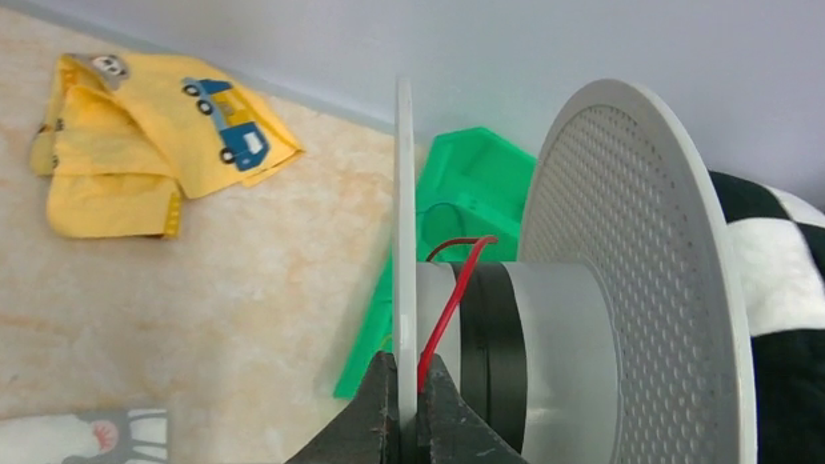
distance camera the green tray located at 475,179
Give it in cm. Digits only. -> 73.3
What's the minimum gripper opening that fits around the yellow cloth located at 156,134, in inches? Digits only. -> 10.0
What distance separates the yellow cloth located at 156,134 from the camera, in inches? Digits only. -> 21.5
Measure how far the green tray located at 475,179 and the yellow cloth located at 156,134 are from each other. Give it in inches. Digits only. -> 14.7
